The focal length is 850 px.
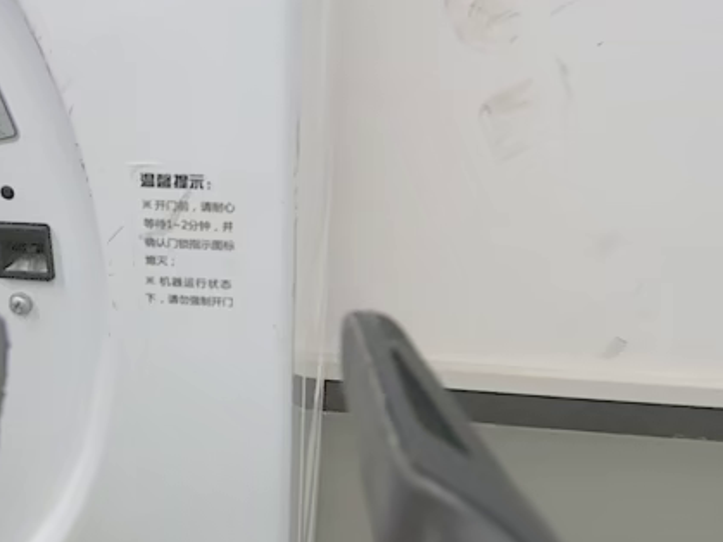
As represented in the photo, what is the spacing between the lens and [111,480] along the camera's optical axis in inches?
12.34

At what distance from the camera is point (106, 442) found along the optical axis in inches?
12.05

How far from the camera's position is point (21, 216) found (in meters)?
0.286

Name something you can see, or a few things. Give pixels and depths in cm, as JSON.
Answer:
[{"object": "wall", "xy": [699, 19], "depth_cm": 81.2}]

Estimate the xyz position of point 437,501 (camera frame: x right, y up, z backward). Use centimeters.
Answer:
(0.7, -2.2, -8.5)

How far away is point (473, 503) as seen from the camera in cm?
8.4

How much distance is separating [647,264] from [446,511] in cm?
87.9

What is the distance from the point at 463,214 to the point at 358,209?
10.4 centimetres

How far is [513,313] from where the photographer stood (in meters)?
0.955

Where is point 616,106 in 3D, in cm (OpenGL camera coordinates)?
(22.4, 15.0, -84.9)

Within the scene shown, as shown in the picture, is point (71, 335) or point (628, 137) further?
point (628, 137)

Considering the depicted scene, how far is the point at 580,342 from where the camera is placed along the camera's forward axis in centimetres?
96.6

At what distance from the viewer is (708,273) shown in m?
0.923

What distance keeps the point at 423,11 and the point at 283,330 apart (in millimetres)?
591

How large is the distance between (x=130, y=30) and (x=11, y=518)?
0.741 feet

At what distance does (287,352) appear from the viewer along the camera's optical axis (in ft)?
0.948
